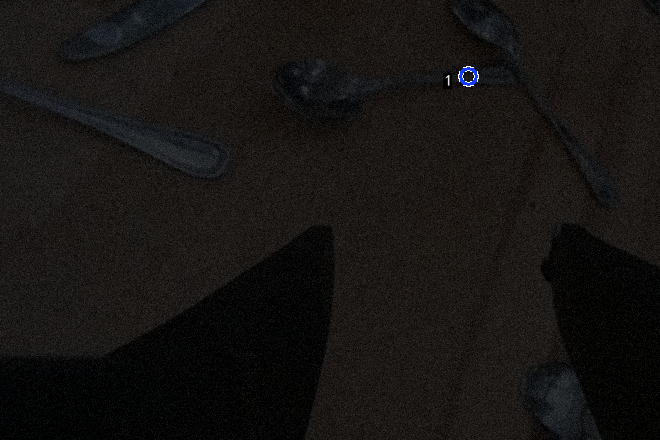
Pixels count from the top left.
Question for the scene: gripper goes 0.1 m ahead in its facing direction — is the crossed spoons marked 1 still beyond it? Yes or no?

Yes.

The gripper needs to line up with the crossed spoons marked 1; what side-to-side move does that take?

0.04 m to the right.

